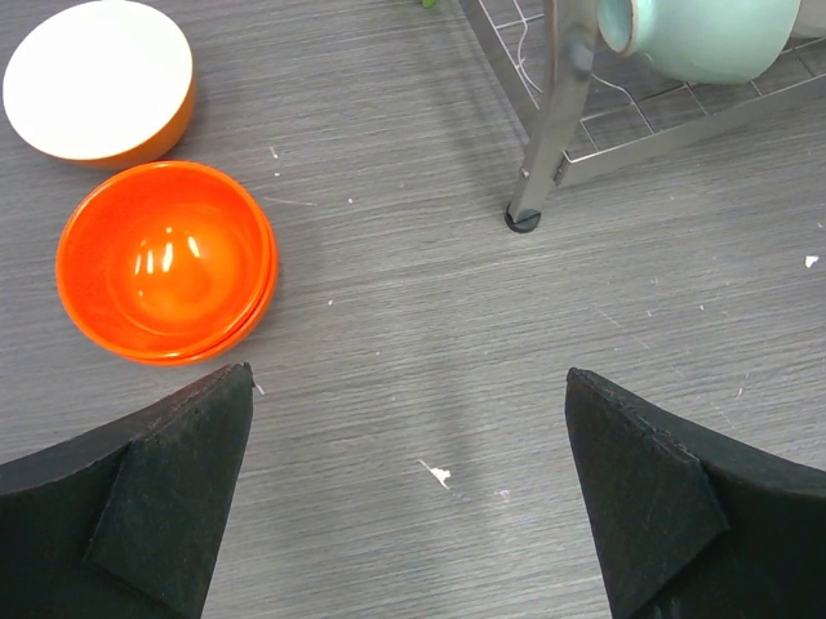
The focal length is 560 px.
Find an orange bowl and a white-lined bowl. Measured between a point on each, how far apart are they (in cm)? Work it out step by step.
Orange bowl: pixel (167, 258), depth ≈ 31.9 cm
White-lined bowl: pixel (100, 80), depth ≈ 35.1 cm
Gap in the image plane ≈ 13.0 cm
Depth gap = 35.1 - 31.9 = 3.2 cm
Straight-line distance = √(gap in the image plane² + depth gap²) = √(13.0² + 3.2²) = 13.4 cm
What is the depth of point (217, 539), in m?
0.124
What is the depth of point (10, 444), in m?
0.337
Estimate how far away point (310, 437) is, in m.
0.336
